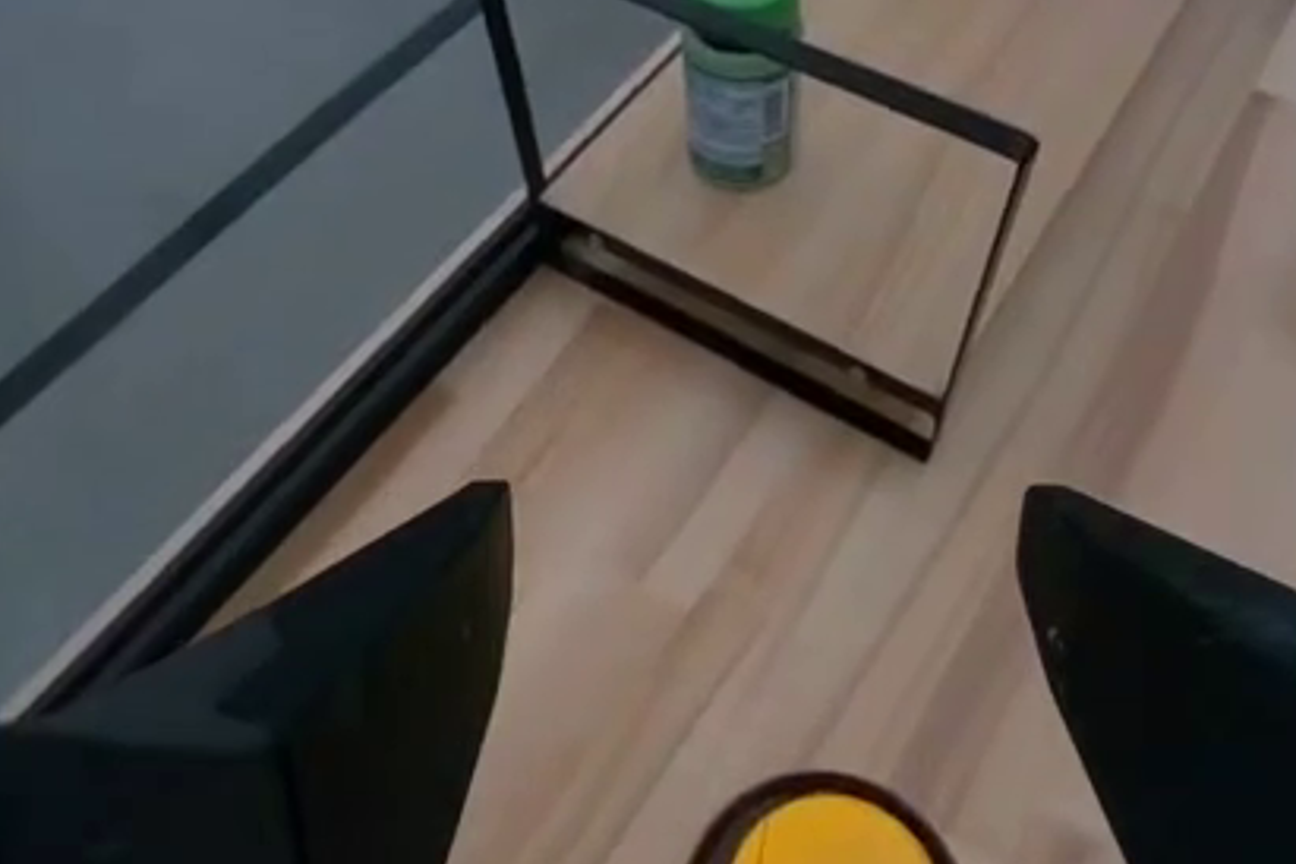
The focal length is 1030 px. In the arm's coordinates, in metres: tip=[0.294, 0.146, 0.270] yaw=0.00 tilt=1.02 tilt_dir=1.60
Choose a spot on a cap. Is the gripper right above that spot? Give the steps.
Cap: pixel (830, 852)
Where the gripper would land: (772, 855)
Gap right in the picture ~ 0.013 m
Gap up in the picture ~ 0.000 m
Picture right, in the arm's axes = (cos(yaw), sin(yaw)) = (cos(0.00), sin(0.00)) = (1.000, 0.000)
Picture up, in the arm's axes = (-sin(yaw), cos(yaw)) = (0.000, 1.000)
Move = gap right * picture right + gap up * picture up = 0.013 * (1.000, 0.000) + 0.000 * (0.000, 1.000) = (0.013, 0.000) m
Target = tip + move = (0.294, 0.146) + (0.013, 0.000) = (0.307, 0.146) m
Length of the move = sqrt(0.013**2 + 0.000**2) = 0.013 m
Lined up (within 0.02 m)? 0.013 < 0.02, so yes
